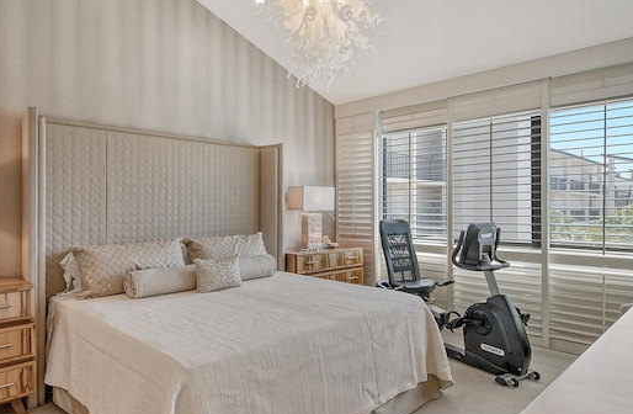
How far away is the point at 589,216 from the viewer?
12.5ft

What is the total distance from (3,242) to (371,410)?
2807 mm

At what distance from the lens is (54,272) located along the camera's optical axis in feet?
9.76

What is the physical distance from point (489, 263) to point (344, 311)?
1.57 m

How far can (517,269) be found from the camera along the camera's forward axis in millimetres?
4205

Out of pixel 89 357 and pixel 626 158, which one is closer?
pixel 89 357

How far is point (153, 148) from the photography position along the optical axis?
11.9 ft

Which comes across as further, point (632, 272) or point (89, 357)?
point (632, 272)

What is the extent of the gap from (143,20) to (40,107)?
4.05 ft

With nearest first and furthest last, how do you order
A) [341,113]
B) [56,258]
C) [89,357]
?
1. [89,357]
2. [56,258]
3. [341,113]

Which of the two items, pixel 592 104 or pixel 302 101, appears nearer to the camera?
pixel 592 104

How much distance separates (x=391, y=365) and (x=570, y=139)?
280 centimetres

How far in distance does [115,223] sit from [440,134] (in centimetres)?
357

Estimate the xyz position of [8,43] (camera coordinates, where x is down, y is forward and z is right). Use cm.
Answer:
(-119, 293, -226)

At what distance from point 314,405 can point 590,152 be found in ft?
10.9

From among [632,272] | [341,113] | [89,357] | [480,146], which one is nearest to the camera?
[89,357]

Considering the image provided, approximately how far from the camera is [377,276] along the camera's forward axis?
5.21m

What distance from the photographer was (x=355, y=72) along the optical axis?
4.76 meters

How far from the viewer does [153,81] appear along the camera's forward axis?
3.75 metres

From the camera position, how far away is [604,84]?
148 inches

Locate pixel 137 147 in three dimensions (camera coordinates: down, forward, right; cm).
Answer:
(-51, 351, -155)

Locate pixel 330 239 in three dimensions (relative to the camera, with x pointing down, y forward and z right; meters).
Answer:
(0.43, 5.49, 0.18)

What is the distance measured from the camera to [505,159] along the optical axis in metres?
4.27
